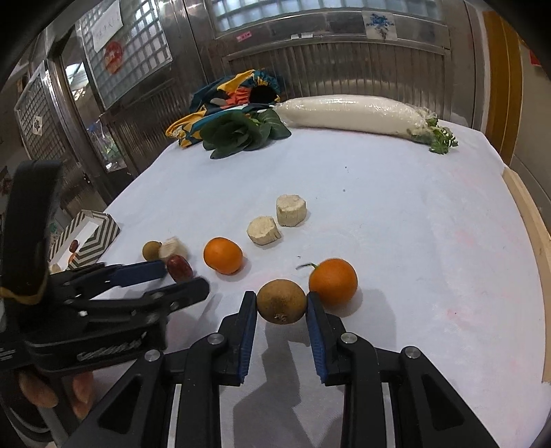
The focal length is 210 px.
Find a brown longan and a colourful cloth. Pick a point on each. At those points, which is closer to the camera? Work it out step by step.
Brown longan: at (281, 302), depth ≈ 10.4 cm
Colourful cloth: at (234, 93), depth ≈ 46.4 cm
Compare the depths: 10.4 < 46.4
Closer: brown longan
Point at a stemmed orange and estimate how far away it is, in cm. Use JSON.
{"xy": [333, 283], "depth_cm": 12.3}
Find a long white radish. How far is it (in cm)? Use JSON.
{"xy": [351, 114], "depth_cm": 30.0}
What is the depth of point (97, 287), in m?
0.127
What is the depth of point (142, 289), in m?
0.185
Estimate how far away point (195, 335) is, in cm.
14.5
